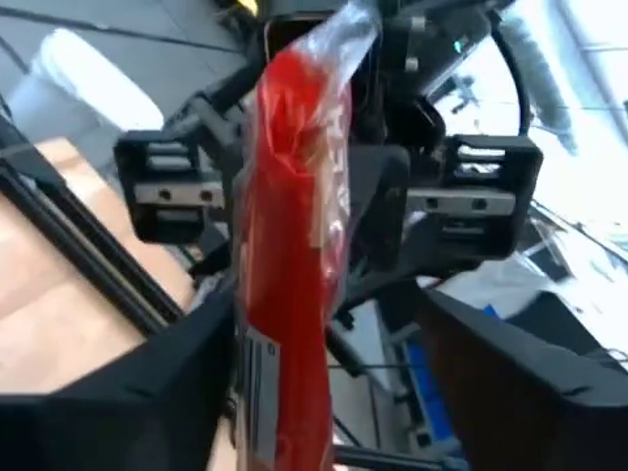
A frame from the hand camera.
Euclidean distance to the red popcorn bag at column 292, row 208 from fingertips: 0.04 m.
